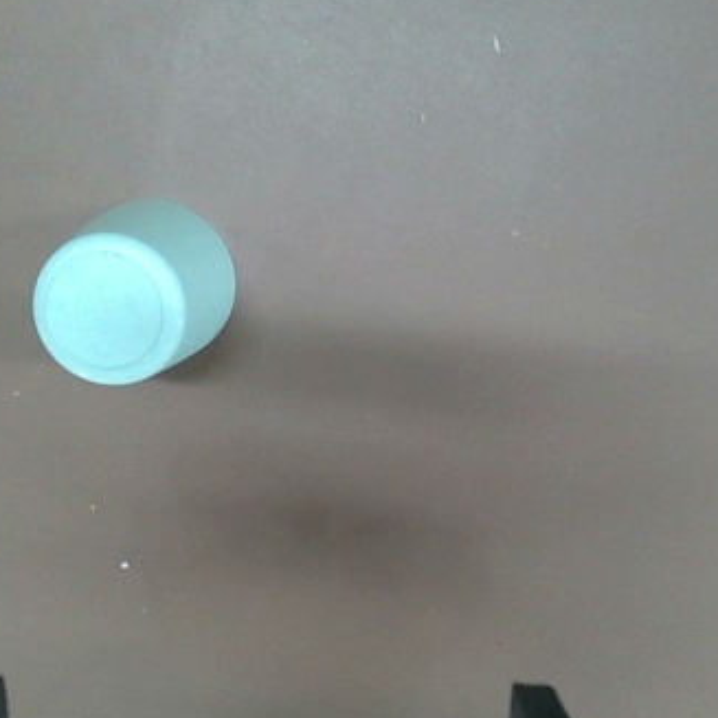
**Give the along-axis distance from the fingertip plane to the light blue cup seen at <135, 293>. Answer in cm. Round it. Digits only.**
15

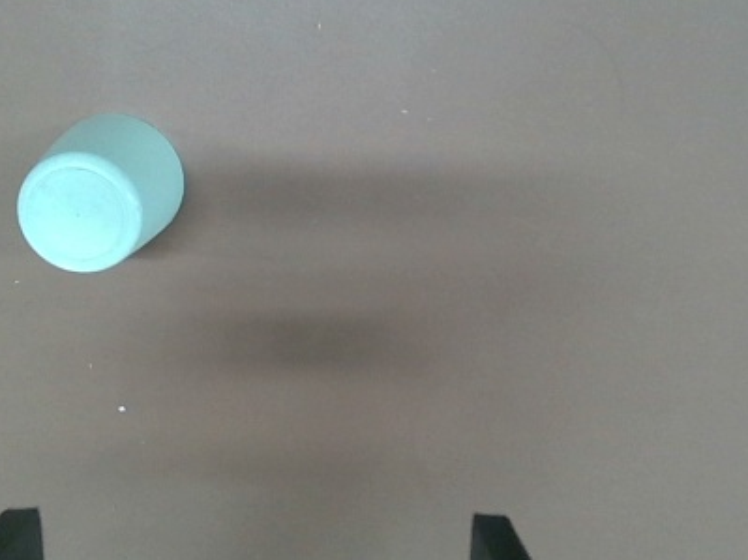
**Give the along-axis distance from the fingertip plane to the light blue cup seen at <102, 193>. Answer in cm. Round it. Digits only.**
17

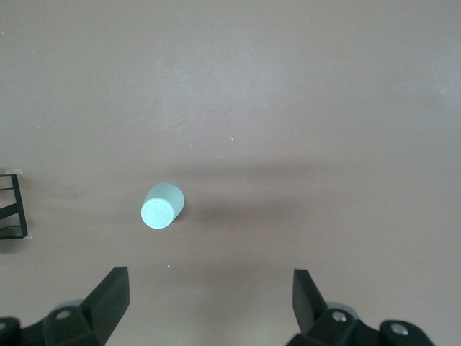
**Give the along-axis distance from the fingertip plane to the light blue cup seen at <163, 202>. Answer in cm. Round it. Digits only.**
31

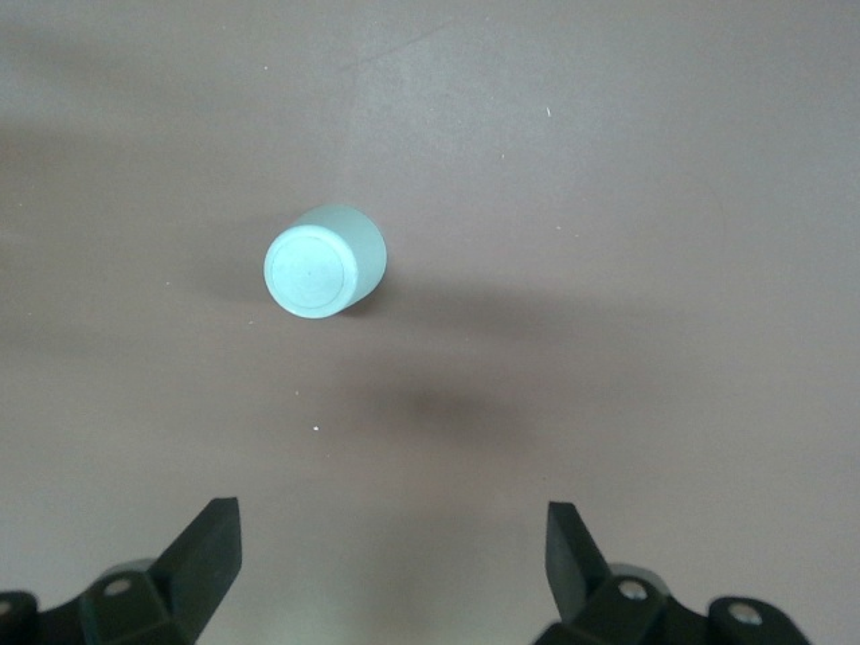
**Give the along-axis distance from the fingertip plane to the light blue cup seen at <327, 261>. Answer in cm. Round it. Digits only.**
15

